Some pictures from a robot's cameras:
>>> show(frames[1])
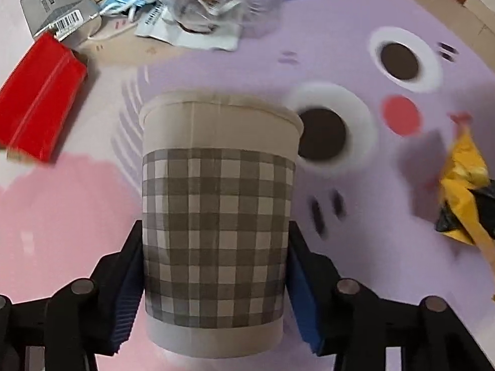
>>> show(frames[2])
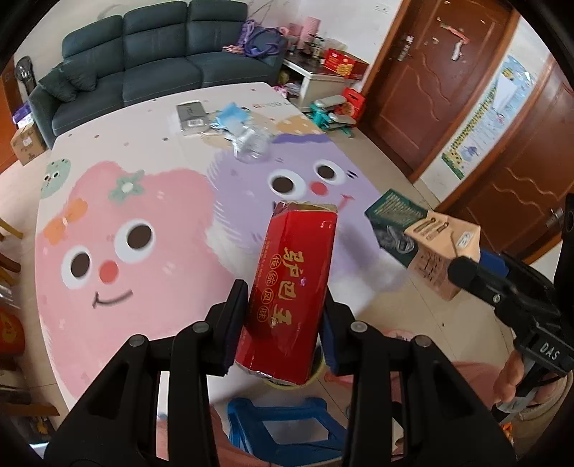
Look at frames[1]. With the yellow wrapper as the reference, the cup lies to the left in the picture.
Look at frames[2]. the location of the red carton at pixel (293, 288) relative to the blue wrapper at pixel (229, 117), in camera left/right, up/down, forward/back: 11 cm right, 26 cm down and 31 cm back
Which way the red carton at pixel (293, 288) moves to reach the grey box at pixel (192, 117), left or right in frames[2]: left.
